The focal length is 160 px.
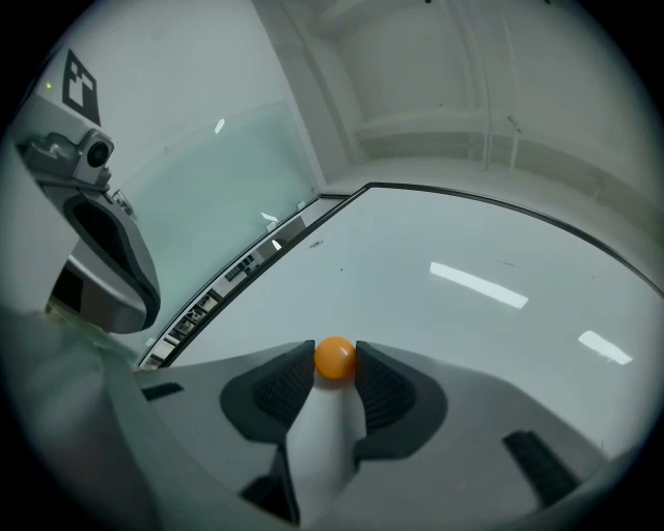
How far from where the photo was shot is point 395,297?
0.132m

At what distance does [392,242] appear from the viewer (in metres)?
0.180

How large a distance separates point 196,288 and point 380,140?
2.474 meters

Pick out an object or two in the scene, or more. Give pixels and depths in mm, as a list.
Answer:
- magnet (334, 358): 100 mm

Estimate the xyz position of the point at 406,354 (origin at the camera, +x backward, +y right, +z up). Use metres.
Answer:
(-0.101, 0.054, -0.066)

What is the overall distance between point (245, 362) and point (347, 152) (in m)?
2.340

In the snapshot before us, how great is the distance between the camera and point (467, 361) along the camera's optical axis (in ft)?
0.253

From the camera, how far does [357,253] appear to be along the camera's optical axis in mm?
186

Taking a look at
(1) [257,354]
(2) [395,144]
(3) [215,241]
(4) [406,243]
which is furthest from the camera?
(2) [395,144]

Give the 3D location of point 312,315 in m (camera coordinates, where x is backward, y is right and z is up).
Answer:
(-0.146, -0.020, -0.049)

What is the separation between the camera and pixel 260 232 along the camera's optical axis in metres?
1.220

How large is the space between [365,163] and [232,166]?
1.684 metres

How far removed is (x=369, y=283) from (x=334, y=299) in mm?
38

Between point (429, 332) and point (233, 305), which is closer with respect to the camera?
point (429, 332)

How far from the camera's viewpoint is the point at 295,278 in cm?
19.1

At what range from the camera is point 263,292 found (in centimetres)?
19.2

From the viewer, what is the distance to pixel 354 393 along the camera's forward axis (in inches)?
3.51

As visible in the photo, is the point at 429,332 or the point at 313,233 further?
the point at 313,233
